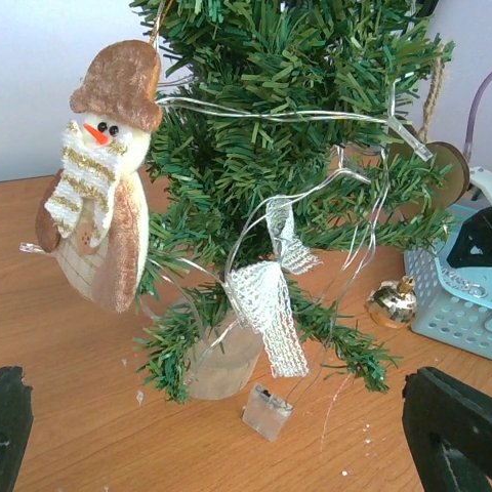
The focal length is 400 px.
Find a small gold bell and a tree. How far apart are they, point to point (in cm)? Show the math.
Small gold bell: pixel (392, 306), depth: about 30.2 cm
Tree: pixel (269, 55), depth: about 15.1 cm
Difference across the image: about 16.4 cm
Depth difference = 30.2 - 15.1 = 15.1 cm
Total distance = sqrt(difference across the image^2 + depth difference^2) = sqrt(16.4^2 + 15.1^2) = 22.3 cm
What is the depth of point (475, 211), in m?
0.634
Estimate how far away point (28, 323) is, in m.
0.395
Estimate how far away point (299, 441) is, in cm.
35.2
